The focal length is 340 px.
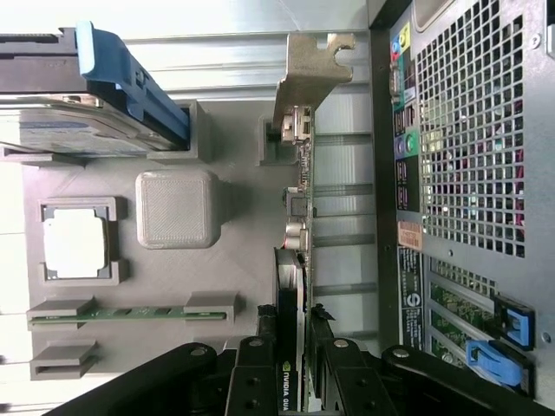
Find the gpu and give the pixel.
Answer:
(295, 217)

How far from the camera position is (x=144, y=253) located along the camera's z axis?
0.862 ft

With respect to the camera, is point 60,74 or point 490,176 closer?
point 60,74

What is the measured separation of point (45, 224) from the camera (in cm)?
24.4

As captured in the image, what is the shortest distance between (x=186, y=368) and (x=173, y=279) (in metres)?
0.18

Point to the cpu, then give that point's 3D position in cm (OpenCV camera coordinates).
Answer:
(76, 244), at (-14.4, 2.4, 24.4)

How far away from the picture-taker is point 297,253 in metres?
0.15

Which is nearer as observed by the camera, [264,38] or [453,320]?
[453,320]

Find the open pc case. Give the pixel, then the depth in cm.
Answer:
(468,131), 16.3 cm

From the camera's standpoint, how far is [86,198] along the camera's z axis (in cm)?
24.9

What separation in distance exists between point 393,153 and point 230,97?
0.13 metres

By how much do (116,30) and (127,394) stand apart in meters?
0.27

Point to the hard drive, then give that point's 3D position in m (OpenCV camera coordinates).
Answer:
[78, 131], at (-0.092, -0.037, 0.157)

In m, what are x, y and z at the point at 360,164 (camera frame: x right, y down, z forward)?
(0.066, -0.038, 0.270)

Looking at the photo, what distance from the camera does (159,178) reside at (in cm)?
12.3

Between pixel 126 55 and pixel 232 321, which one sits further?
pixel 232 321

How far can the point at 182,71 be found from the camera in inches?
10.33

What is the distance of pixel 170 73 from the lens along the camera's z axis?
0.860ft

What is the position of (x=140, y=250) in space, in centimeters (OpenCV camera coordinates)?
(-10.5, 3.0, 26.2)

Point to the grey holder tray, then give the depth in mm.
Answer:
[238, 165], 263 mm

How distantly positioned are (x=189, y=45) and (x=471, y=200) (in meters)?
0.23

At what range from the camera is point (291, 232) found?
0.510 feet
